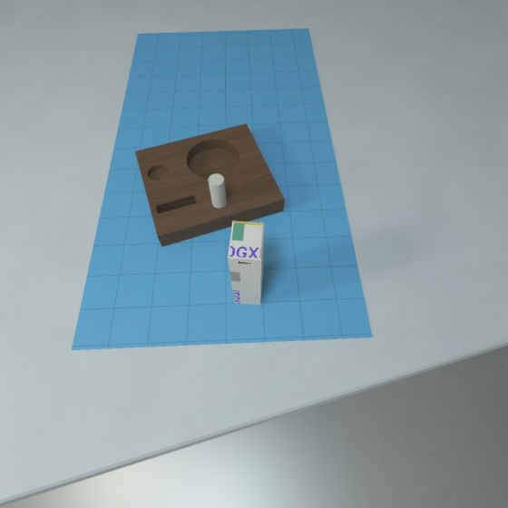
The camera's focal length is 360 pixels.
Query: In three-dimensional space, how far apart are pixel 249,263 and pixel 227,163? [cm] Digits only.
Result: 17
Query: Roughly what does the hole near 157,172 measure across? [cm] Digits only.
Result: 2
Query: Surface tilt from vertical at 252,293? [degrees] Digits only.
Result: 0
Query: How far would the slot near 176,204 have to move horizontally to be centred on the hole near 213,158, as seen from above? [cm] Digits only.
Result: 7
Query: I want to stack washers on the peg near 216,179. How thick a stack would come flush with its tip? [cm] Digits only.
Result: 3
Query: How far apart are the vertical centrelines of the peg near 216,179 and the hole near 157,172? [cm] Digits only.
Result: 7
